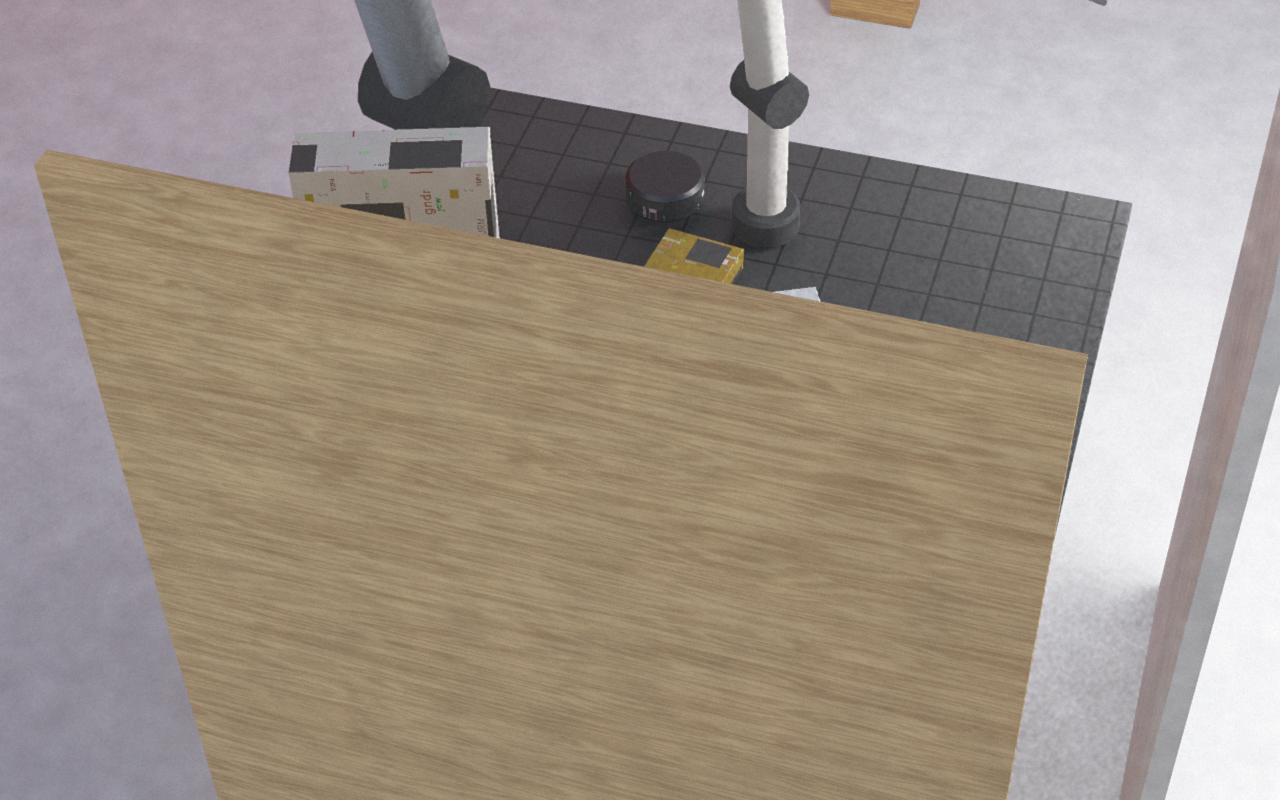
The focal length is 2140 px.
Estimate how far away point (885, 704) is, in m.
1.78
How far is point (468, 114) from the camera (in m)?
2.14
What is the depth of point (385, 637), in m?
1.94
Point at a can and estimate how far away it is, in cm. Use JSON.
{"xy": [665, 186], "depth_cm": 227.9}
